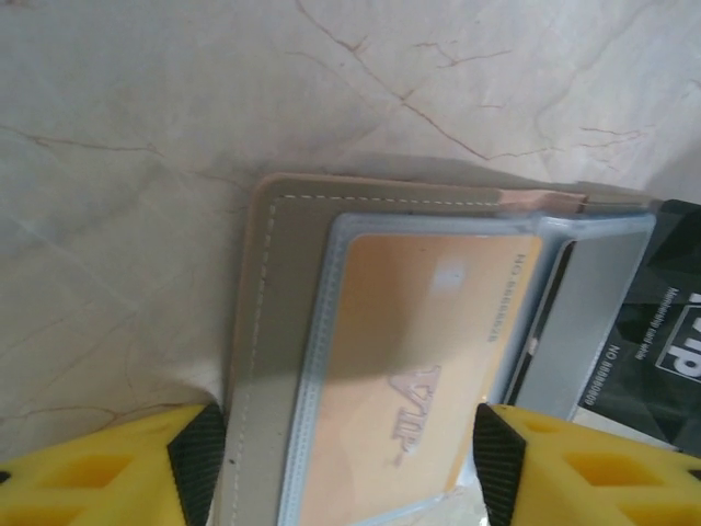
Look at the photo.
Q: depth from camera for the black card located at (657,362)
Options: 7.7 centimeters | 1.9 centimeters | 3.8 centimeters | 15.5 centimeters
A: 15.5 centimeters
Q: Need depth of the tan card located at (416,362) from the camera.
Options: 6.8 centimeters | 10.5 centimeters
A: 10.5 centimeters
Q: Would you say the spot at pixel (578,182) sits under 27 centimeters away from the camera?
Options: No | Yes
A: Yes
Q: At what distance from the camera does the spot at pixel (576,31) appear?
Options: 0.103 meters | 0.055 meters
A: 0.103 meters
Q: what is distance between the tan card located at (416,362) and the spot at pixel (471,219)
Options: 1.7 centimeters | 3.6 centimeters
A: 3.6 centimeters
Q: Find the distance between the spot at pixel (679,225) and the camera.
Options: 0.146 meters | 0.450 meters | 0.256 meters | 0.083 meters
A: 0.146 meters
